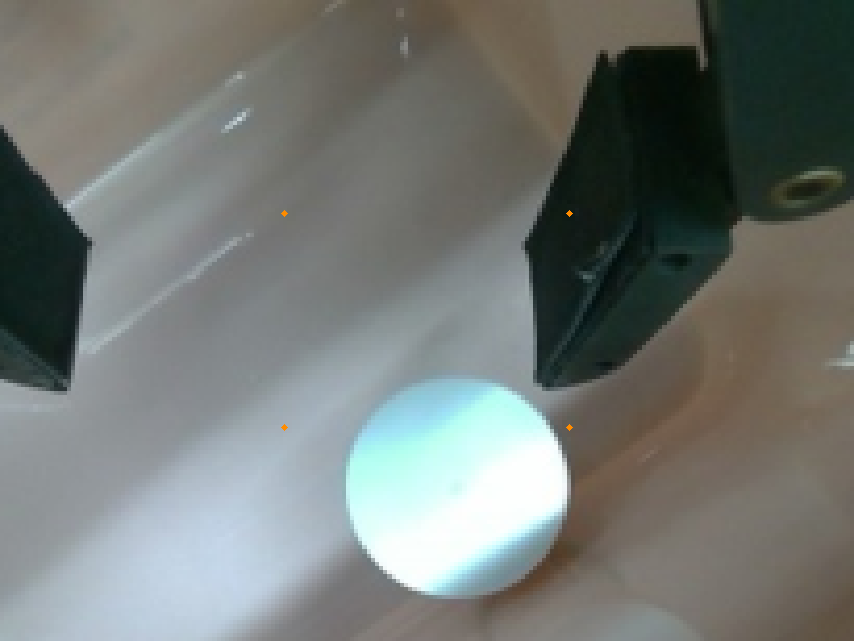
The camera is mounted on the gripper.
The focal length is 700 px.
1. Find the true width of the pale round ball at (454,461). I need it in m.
about 0.040 m
